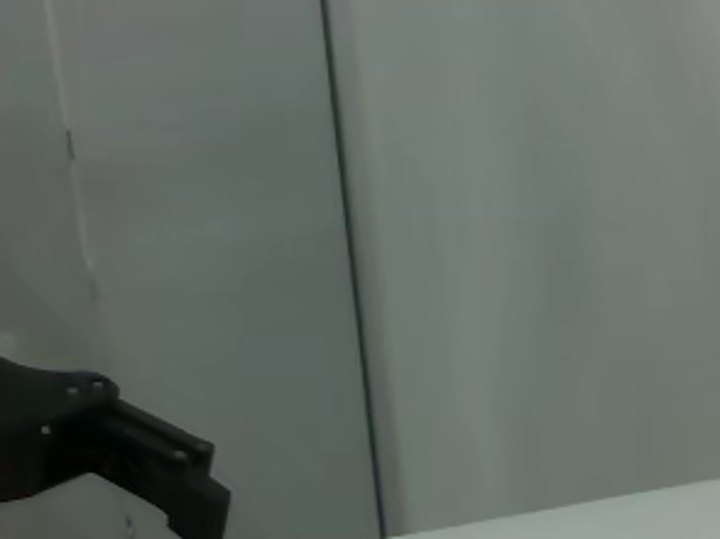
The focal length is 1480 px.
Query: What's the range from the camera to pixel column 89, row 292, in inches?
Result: 75.0
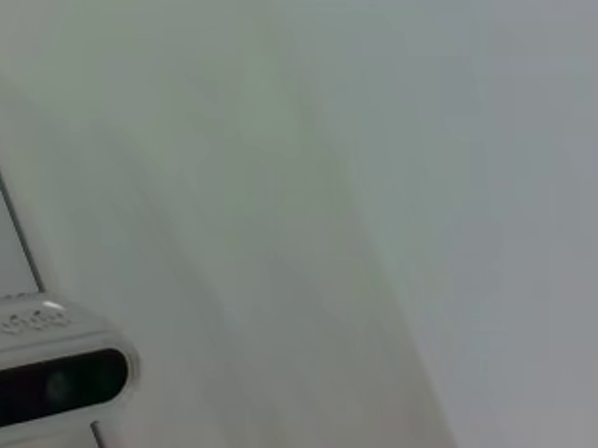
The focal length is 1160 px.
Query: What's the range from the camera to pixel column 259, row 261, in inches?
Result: 43.2
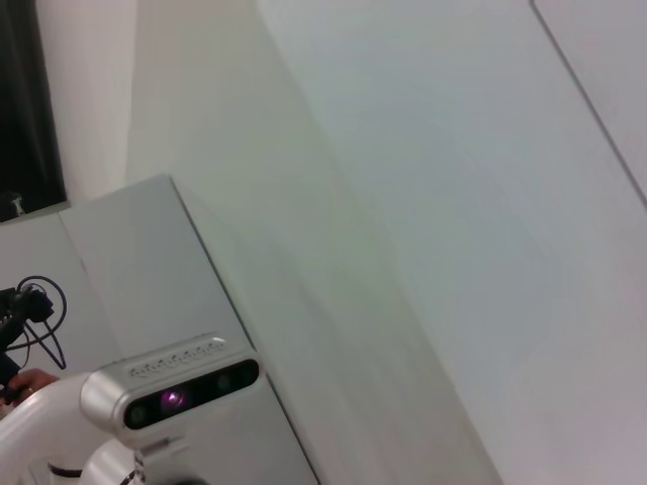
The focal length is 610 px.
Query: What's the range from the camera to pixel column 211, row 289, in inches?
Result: 62.8
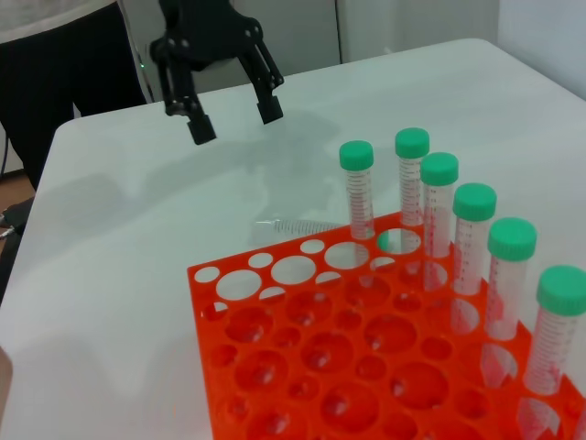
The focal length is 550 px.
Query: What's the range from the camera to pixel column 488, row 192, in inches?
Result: 11.5
